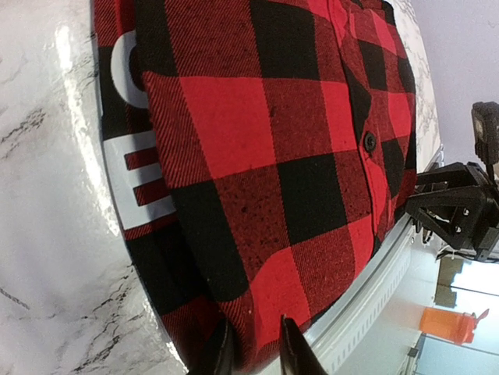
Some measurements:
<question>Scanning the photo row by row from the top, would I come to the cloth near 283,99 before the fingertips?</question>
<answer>Yes.</answer>
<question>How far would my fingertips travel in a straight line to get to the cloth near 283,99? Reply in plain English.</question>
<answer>Close to 3.9 inches.</answer>
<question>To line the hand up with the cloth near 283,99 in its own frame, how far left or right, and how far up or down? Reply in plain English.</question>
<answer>It's 0.5 inches to the right and 3.1 inches up in the gripper's frame.</answer>
